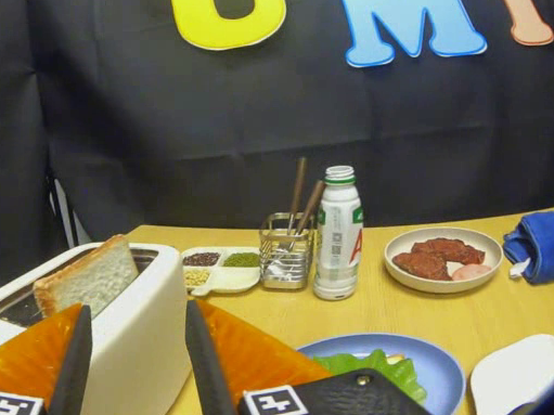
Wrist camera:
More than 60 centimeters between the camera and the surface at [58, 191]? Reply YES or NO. YES
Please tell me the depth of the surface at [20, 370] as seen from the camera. Roughly 7.5 centimeters from the viewpoint.
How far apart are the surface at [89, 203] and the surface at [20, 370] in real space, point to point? About 97.5 centimeters apart.
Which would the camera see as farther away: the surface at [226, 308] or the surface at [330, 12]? The surface at [330, 12] lies farther out.
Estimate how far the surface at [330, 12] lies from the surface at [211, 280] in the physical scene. About 70.8 centimeters apart.
